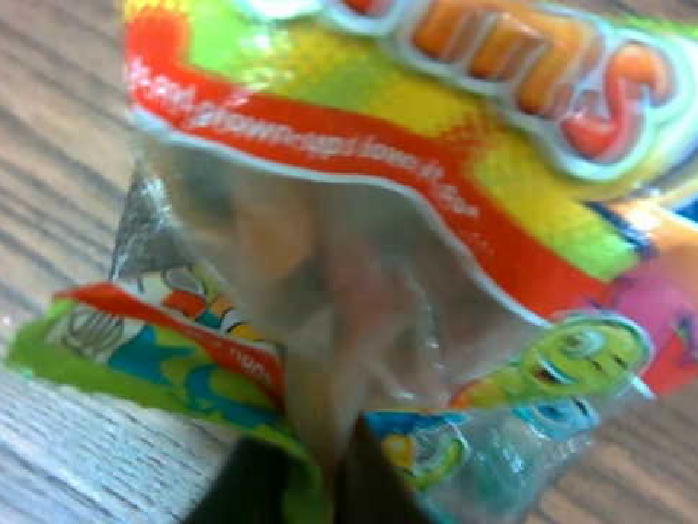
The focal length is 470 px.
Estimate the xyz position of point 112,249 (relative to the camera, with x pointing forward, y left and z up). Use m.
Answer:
(0.096, 0.050, 0.003)

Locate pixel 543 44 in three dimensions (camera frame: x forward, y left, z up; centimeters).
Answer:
(9.7, -3.8, 4.3)

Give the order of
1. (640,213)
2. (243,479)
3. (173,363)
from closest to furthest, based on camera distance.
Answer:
(243,479) < (173,363) < (640,213)

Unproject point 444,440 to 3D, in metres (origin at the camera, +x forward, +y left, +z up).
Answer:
(0.105, -0.020, -0.039)

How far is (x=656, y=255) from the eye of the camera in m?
0.11

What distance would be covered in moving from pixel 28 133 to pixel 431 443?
0.353 feet

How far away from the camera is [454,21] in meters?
0.09

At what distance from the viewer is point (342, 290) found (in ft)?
0.31

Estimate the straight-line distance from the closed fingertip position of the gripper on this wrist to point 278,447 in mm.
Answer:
19

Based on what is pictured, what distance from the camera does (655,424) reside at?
0.377 ft

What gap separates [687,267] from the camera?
111 millimetres

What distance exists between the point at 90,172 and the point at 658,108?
0.12 meters

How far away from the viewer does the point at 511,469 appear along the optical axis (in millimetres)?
112

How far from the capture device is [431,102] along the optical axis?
9.3 cm

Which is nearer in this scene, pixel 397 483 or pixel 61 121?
pixel 397 483

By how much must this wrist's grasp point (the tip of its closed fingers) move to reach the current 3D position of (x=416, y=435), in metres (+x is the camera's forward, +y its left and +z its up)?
(0.008, -0.023, -0.003)

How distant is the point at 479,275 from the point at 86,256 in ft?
0.27

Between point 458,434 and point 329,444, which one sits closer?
point 329,444

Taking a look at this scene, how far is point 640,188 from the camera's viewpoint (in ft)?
0.34

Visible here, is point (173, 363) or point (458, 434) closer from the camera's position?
point (173, 363)

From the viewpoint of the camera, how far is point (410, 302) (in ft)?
0.32

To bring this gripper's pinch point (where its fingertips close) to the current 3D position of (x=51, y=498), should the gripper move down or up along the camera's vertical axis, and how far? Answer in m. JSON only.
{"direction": "down", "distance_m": 0.018}

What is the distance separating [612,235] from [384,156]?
0.05 m

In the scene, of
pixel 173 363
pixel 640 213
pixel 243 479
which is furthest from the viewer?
pixel 640 213

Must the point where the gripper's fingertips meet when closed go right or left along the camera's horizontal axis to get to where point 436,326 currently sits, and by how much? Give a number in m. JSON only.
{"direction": "right", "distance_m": 0.027}

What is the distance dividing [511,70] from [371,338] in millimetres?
59

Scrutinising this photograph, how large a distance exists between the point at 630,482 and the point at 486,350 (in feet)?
0.17
